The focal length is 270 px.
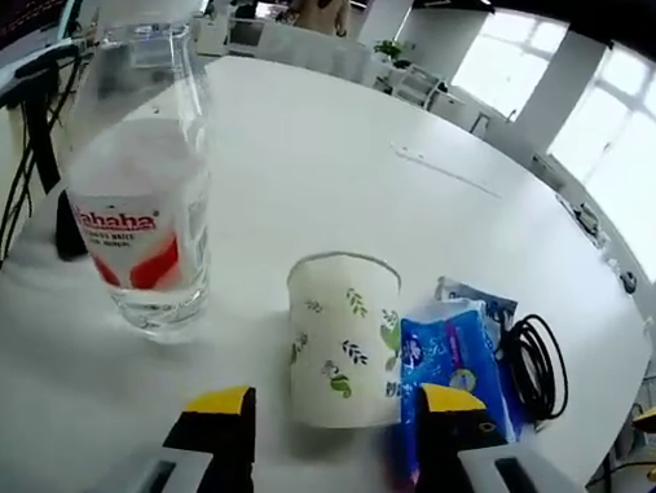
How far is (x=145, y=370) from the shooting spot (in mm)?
118

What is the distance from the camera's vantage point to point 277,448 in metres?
0.114

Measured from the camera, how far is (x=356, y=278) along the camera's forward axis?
0.397 feet

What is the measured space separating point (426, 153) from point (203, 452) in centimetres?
57.8

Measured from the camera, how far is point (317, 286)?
12.2 cm

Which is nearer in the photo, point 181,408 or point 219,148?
point 181,408

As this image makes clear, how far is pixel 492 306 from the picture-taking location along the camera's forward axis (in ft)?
0.709

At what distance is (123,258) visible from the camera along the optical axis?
7.4 centimetres

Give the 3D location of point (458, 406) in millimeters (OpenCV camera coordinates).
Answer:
(41, 50, 68)

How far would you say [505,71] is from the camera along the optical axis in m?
2.577

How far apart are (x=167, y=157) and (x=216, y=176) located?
0.207 meters

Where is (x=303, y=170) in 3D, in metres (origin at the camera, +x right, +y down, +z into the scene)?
(-0.028, -0.088, 0.307)

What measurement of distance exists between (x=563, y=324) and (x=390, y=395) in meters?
0.377

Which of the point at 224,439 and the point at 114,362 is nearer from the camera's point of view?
the point at 224,439

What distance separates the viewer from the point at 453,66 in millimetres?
3434

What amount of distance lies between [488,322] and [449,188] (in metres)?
0.280

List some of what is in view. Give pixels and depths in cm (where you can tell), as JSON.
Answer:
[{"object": "white round desk", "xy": [340, 155], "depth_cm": 36.5}, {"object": "clear plastic water bottle", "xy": [140, 207]}, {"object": "coiled black cable", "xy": [541, 369]}]
